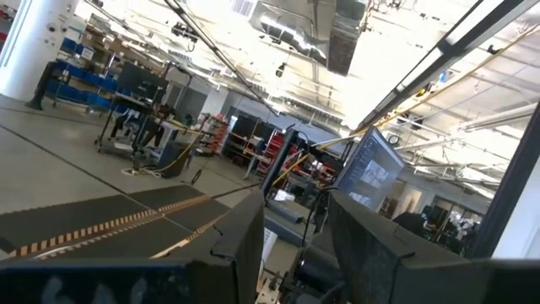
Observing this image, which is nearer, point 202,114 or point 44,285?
point 44,285

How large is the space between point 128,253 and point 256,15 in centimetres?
370.8

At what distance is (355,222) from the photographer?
3.10 inches

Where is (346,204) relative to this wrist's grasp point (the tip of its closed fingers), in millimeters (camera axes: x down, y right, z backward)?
(-3, 14, 20)

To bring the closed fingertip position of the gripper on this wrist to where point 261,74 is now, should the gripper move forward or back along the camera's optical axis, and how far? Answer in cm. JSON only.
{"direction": "forward", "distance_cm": 585.2}

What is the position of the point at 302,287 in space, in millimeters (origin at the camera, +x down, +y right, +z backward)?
(182, 41, -375)

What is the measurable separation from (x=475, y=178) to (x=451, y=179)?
42.1 cm

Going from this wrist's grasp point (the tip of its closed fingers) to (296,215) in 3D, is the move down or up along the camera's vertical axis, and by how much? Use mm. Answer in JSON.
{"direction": "down", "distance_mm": 312}

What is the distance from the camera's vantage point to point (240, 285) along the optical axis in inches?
2.49

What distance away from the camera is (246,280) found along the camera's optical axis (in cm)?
7.1

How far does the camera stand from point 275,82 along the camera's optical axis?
19.570 ft

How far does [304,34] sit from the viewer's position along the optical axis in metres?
4.206

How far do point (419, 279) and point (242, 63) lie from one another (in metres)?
6.306

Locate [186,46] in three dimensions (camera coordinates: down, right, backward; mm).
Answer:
(-2385, -1884, -5923)

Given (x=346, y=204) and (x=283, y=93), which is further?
(x=283, y=93)

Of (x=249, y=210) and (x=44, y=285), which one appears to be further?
(x=249, y=210)

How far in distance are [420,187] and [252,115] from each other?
3932 millimetres

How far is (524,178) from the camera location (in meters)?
0.658

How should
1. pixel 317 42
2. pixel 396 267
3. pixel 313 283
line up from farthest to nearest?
pixel 317 42 > pixel 313 283 > pixel 396 267

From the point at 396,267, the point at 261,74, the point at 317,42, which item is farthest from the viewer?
the point at 261,74

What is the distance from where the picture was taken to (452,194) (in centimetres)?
553.8

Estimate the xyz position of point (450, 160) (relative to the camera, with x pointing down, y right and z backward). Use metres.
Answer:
(0.108, 3.638, -5.552)

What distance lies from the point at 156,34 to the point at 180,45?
1.865ft

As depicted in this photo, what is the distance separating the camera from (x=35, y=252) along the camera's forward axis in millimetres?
2078

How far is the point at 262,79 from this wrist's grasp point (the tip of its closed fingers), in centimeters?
611.0

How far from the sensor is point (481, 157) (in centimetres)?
540.0

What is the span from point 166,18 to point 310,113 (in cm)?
364.5
